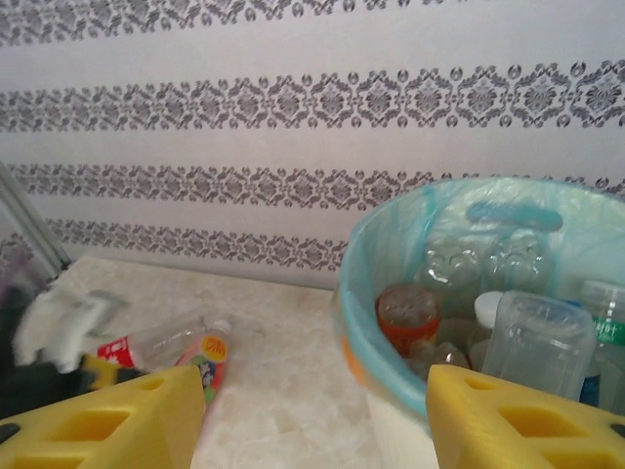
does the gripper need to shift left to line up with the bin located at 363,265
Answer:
No.
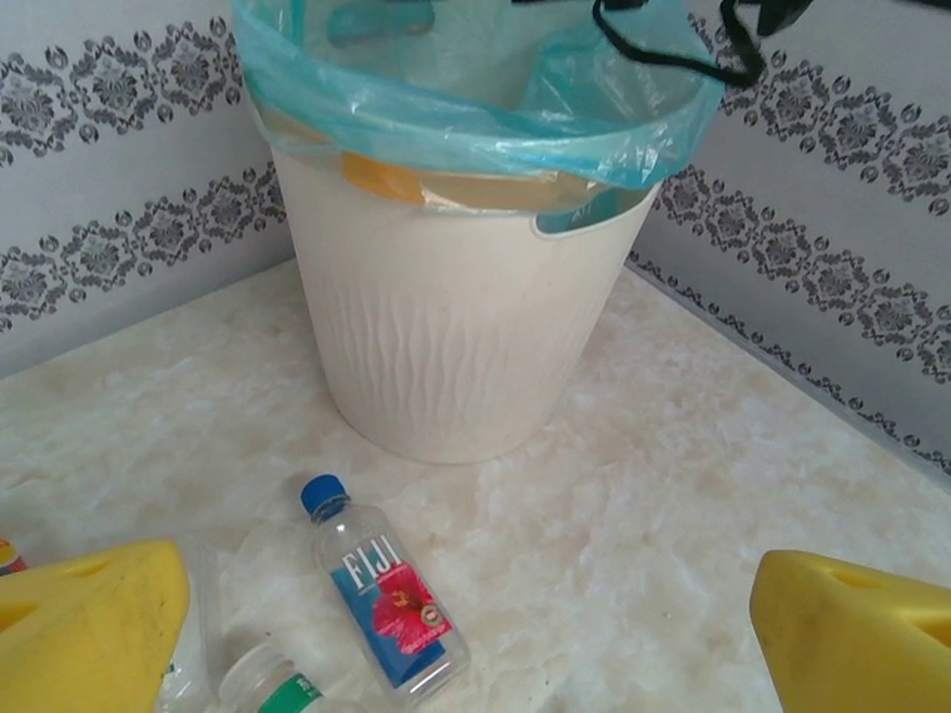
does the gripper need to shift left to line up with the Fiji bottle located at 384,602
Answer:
Yes.
